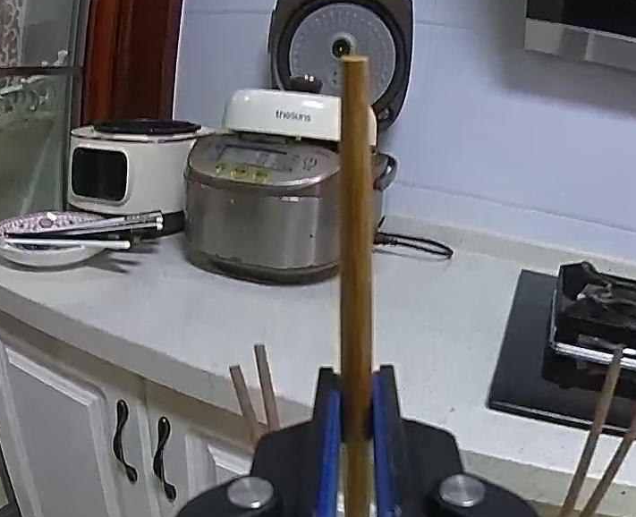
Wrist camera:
Question: The spot at pixel (x=303, y=204) and the spot at pixel (x=537, y=277): which of them is farther from the lens?
Answer: The spot at pixel (x=537, y=277) is the farther one.

Question: Which has the larger depth value, the spot at pixel (x=84, y=320) or the spot at pixel (x=217, y=511)?
Answer: The spot at pixel (x=84, y=320) is the more distant one.

Question: What's the range from the camera to the spot at pixel (x=634, y=296) in m?
Answer: 0.638 metres, roughly.

Question: The spot at pixel (x=538, y=264) is how far from the camera in m?
Answer: Roughly 0.930 metres.

